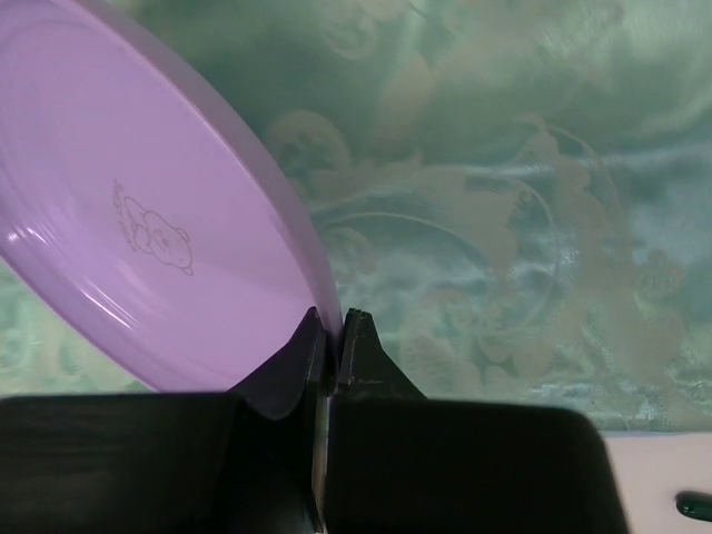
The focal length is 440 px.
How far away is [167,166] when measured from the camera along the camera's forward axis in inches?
5.16

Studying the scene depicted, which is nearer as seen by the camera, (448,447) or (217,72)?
(448,447)

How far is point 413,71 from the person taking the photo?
20.1 cm

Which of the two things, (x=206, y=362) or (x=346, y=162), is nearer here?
(x=206, y=362)

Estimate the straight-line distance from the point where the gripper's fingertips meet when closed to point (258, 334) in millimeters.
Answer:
36

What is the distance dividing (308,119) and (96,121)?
4.02 inches

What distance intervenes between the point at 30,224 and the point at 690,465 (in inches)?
15.86

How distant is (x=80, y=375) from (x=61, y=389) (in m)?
0.021

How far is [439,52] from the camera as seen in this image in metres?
0.196

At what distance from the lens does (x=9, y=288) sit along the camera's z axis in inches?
10.65

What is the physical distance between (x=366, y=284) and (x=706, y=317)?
0.620ft

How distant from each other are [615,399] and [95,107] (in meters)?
0.292

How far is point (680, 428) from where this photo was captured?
0.257m

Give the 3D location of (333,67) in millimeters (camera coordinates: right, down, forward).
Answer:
(-11, -95, 204)

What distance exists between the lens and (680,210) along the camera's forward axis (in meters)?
0.218

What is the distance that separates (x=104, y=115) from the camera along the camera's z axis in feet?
0.431

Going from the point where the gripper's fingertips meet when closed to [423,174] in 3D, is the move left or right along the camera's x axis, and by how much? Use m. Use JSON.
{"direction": "right", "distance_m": 0.040}

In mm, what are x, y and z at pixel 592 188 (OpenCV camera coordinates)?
(118, -41, 217)

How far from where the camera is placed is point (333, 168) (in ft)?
0.731

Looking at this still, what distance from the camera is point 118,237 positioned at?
0.174 m

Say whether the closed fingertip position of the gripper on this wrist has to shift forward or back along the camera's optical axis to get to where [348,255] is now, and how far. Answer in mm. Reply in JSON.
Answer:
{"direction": "forward", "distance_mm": 93}

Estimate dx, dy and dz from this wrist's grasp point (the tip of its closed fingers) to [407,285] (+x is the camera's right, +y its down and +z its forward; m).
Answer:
(0.035, -0.009, 0.098)

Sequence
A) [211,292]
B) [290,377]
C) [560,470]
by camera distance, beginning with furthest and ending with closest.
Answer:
[211,292], [290,377], [560,470]

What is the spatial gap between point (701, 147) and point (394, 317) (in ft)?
0.568

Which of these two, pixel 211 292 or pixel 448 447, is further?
pixel 211 292

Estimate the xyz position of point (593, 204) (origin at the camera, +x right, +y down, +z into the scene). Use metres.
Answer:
(0.120, -0.034, 0.220)

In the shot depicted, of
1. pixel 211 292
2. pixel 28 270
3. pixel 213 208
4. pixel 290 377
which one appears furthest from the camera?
pixel 28 270
